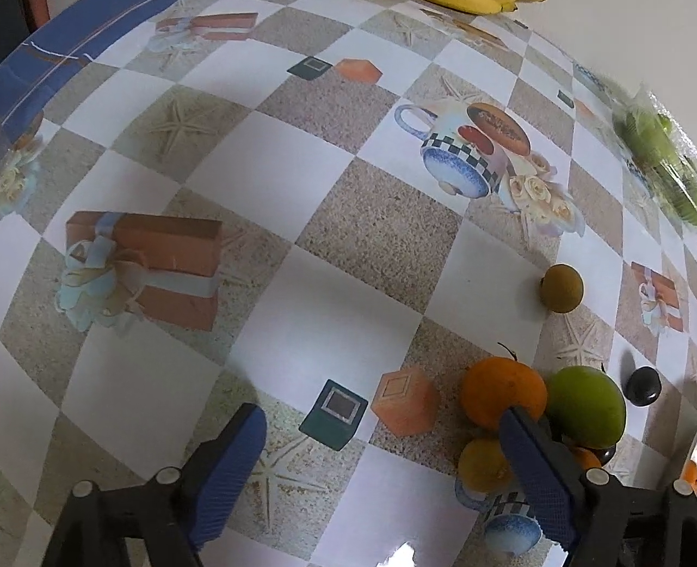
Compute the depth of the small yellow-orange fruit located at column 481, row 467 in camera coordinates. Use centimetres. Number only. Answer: 11.3
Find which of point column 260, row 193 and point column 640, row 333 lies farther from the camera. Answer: point column 640, row 333
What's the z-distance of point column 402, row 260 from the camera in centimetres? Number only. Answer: 15.7
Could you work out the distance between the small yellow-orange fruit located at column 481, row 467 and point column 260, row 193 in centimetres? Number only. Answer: 15.8
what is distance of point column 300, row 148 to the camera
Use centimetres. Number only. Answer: 16.7
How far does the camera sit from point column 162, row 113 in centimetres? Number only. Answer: 16.1
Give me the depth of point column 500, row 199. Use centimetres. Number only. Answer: 18.2
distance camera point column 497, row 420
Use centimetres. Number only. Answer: 11.5
